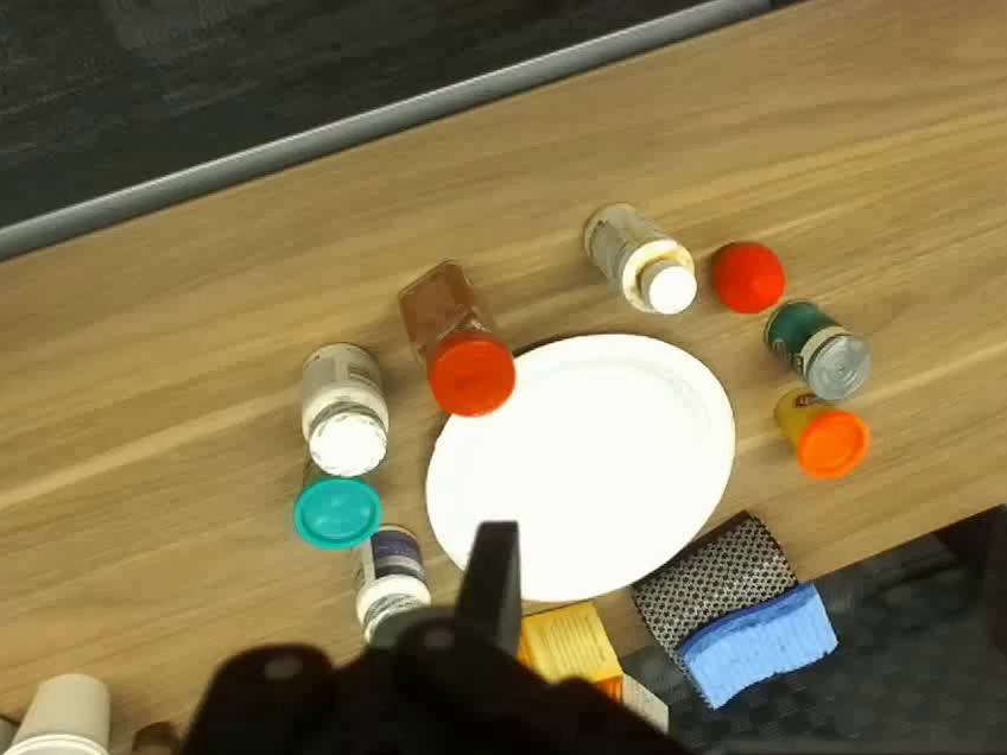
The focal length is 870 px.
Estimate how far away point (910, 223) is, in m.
0.589
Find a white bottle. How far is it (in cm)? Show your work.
Pixel: (643, 259)
Endpoints: (615, 286), (666, 234)
Apparent size = sqrt((666 - 615)^2 + (286 - 234)^2) = 73 px
Physical size: about 3.8 cm
Distance = focal length * physical size / apparent size = 870 * 3.8 / 73 = 45.3 cm
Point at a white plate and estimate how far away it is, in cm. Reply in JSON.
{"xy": [595, 461], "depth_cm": 61.6}
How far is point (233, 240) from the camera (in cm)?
47.6
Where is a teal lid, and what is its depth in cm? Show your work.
Pixel: (336, 508)
Endpoints: (293, 513), (381, 513)
Apparent size = 381 - 293 = 88 px
Physical size: about 5.0 cm
Distance = focal length * physical size / apparent size = 870 * 5.0 / 88 = 49.4 cm
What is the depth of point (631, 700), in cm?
58.4
